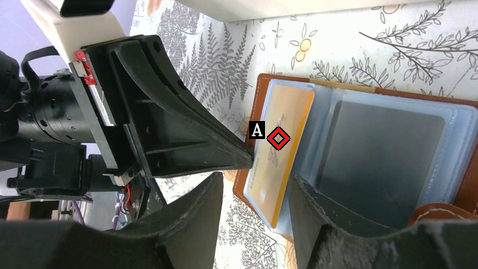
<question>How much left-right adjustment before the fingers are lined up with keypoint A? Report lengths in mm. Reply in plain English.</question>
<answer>I need to move sideways to line up with keypoint A, and the move is 15 millimetres to the right.</answer>
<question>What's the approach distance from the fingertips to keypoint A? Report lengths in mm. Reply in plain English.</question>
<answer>Looking down the gripper's axis, the fingertips are behind keypoint A by 30 millimetres.</answer>
